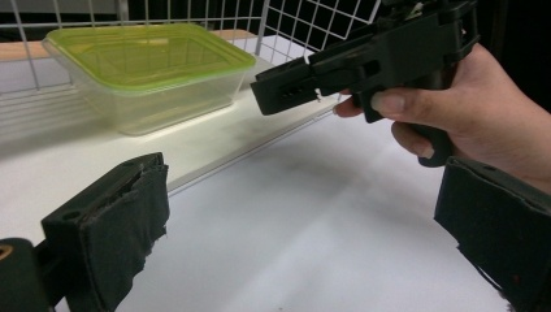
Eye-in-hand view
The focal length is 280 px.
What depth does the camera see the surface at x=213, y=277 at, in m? 0.171 metres.
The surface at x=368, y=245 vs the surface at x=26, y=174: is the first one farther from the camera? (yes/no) Yes.
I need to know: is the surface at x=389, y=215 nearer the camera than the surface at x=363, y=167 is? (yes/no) Yes.
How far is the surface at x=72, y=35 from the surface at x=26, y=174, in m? 0.123 metres.
